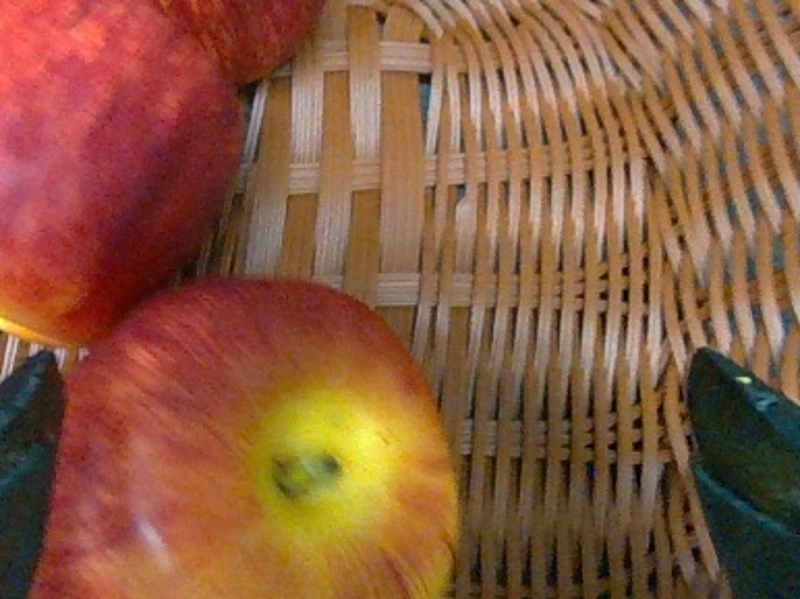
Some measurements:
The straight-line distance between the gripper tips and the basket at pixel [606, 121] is 13.6 cm.
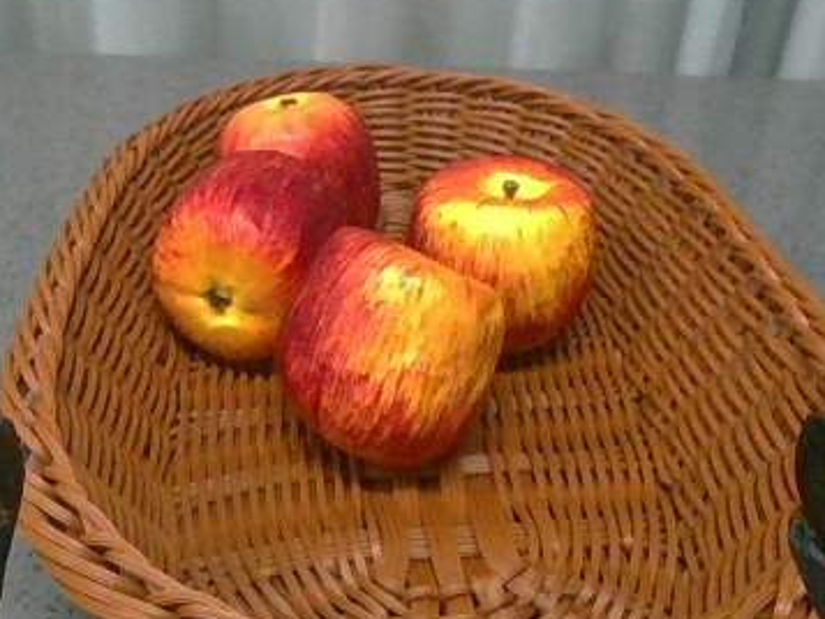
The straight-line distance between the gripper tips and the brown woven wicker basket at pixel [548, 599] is 17.4 cm.
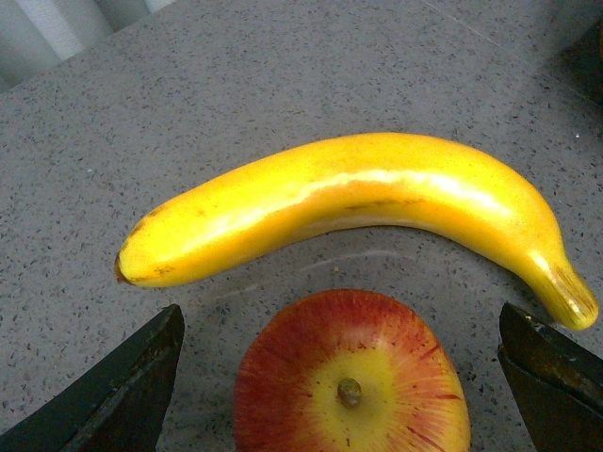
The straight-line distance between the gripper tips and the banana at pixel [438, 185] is 7.6 cm.
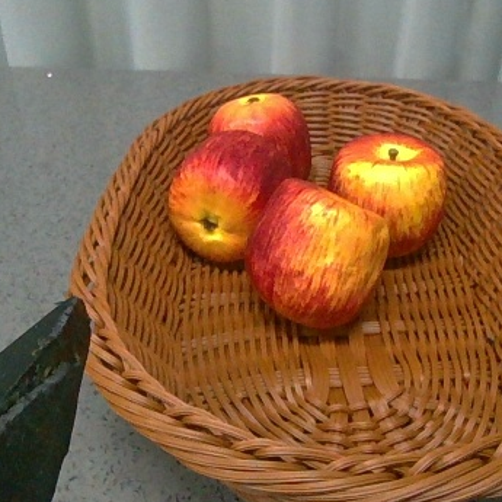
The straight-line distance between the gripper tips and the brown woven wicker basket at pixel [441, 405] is 18.0 cm.
